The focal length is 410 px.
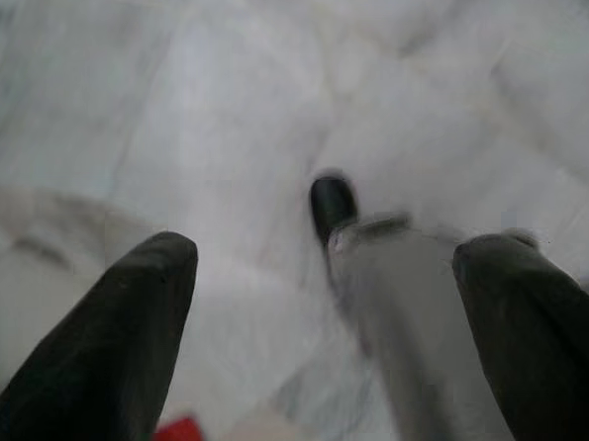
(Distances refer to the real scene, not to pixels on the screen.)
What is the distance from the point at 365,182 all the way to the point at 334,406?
364 millimetres

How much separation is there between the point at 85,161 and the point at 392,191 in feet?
1.57

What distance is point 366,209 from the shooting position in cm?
61.7

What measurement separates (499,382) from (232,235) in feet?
1.83

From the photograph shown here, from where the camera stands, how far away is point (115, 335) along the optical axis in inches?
2.36

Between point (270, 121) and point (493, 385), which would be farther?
point (270, 121)

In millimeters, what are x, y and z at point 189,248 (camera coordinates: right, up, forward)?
(-26, -7, 97)

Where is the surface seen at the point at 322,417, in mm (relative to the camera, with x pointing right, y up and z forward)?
(44, -320, 634)

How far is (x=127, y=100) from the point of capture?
2.018 ft

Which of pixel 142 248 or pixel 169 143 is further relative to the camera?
pixel 169 143

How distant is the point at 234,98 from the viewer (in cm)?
61.4

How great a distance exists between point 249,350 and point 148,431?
0.58 m

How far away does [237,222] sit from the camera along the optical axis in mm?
617

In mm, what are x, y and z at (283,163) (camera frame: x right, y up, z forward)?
(-17, 87, 615)

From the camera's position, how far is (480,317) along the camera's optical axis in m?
0.08

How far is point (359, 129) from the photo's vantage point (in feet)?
2.02

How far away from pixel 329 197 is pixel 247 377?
1.030 ft

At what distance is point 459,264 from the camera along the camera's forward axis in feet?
0.32

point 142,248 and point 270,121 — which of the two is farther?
point 270,121

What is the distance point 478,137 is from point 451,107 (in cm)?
6.3

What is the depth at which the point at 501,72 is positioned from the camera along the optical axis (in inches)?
24.03
